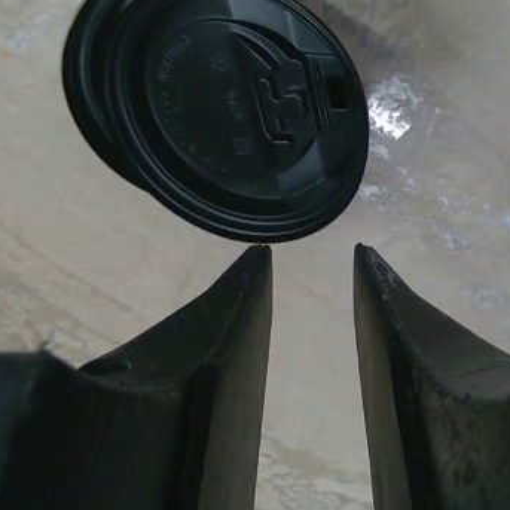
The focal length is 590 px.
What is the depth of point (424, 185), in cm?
22.7
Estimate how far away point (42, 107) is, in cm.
23.2
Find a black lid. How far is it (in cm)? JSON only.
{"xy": [217, 95], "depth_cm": 19.9}
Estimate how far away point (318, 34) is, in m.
0.18
